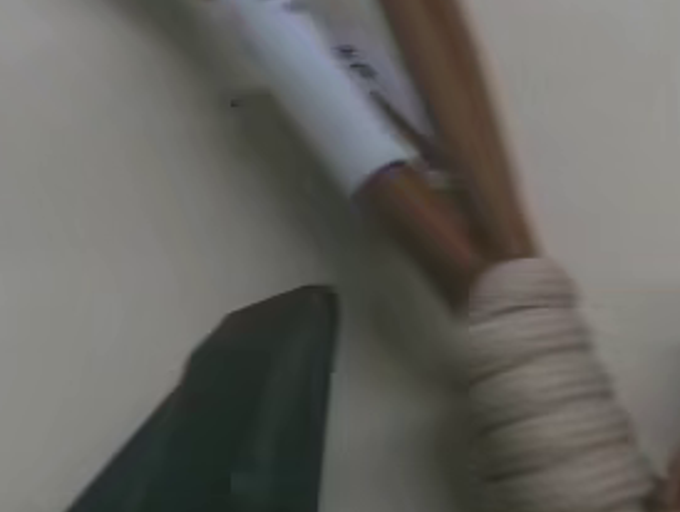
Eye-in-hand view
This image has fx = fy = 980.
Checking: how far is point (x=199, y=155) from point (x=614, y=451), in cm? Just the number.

6.1

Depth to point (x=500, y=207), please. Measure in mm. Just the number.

93

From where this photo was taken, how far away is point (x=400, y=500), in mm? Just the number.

99

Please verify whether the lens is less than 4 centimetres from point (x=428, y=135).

Nope

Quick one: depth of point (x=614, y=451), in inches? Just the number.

3.4

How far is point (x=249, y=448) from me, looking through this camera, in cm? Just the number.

7.3

